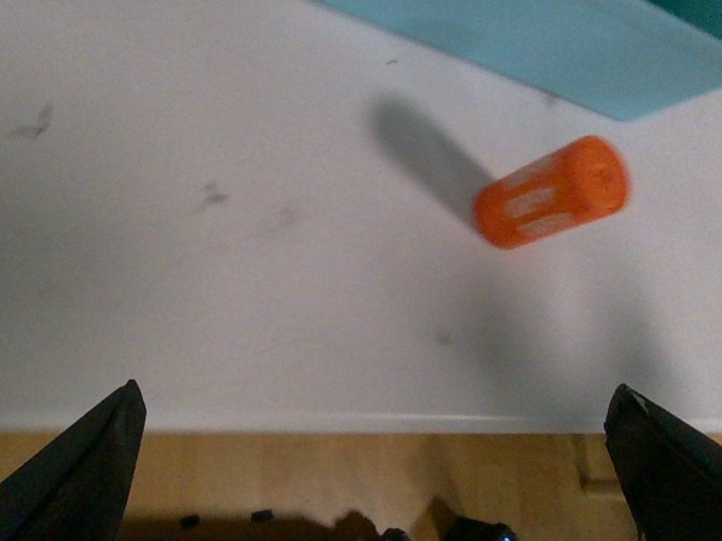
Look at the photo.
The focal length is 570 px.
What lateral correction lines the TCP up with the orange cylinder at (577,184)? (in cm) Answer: 12.9 centimeters to the right
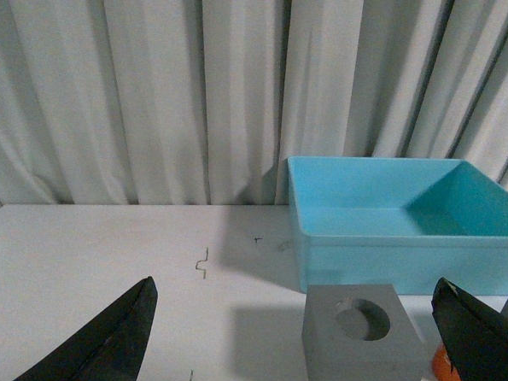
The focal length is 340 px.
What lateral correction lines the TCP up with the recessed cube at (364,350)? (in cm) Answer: 8.2 centimeters to the right
